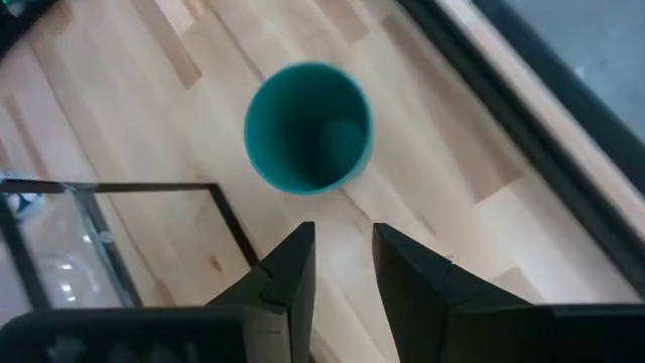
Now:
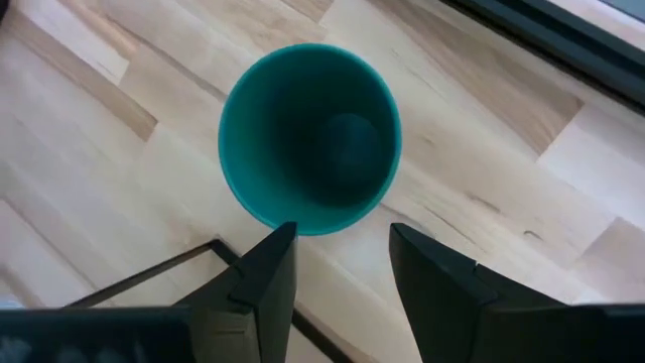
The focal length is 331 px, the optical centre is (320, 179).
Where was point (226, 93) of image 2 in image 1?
[264, 76]
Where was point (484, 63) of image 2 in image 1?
[461, 120]
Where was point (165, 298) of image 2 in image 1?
[158, 217]
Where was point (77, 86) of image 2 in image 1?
[147, 25]
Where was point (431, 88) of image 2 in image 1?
[417, 125]
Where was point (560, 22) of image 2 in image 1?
[521, 110]
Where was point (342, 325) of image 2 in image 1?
hidden
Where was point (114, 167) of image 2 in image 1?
[154, 100]
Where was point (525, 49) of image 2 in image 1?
[494, 121]
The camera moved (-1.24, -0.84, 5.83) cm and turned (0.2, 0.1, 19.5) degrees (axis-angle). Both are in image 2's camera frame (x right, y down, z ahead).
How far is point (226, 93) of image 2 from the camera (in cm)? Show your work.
Same point in image 1: (264, 76)
Lens distortion: small
Without the rotation = (264, 76) rotated by (-0.2, -0.1, -19.5) degrees = (233, 102)
Disparity in y = 102 - 93 = 9 px, too small to triangulate
Estimated depth: about 25.6 cm
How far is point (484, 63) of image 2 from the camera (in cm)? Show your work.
Same point in image 1: (461, 120)
Lens distortion: small
Without the rotation = (461, 120) rotated by (-0.2, -0.1, -19.5) degrees = (433, 78)
Disparity in x = 433 - 484 = -51 px
Pixels from centre = 433 - 320 = 113 px
Depth = (focal length * move right - pixels from centre * move ahead) / disparity = (331 * (-1.24) - 113 * 5.83) / (-51) = (-410.44 - 658.79) / (-51) = -1069.23 / (-51) = 21.0 cm
